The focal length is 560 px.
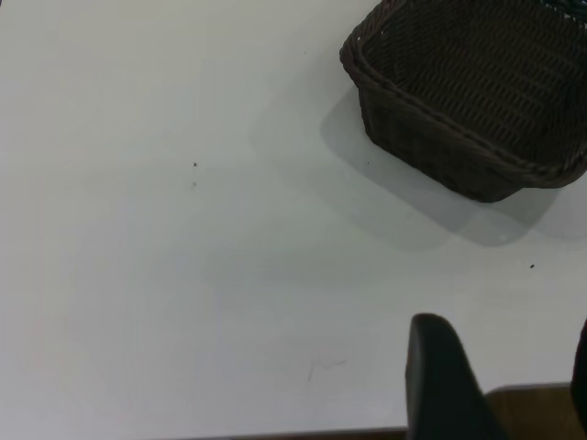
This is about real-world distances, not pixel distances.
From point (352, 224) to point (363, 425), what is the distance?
16.1 centimetres

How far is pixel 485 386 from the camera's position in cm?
41.6

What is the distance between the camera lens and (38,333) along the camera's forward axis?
43.7cm

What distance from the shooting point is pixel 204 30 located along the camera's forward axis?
569 mm

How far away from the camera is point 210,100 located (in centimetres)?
53.1

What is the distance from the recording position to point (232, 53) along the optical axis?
0.56m

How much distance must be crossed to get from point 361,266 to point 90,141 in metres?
0.27

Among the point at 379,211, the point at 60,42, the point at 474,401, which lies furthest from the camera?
the point at 60,42

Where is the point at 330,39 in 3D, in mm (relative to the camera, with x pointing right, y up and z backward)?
(31, 187, -562)

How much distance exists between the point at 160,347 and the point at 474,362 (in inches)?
9.36

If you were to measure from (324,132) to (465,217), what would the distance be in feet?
0.48

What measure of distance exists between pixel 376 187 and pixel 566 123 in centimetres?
17.5

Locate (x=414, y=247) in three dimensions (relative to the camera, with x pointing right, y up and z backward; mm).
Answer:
(94, -17, -464)

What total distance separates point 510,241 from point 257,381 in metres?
0.23

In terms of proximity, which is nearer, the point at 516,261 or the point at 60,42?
the point at 516,261

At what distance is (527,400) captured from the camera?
409 millimetres

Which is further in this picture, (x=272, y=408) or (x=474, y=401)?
(x=272, y=408)

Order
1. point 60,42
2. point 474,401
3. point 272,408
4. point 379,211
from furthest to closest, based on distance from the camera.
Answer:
point 60,42, point 379,211, point 272,408, point 474,401

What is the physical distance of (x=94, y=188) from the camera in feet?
1.61

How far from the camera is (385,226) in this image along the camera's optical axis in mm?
473

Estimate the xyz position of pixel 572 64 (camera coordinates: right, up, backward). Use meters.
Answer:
(0.252, 0.150, -0.525)

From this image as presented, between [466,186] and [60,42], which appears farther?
[60,42]

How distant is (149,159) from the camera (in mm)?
504
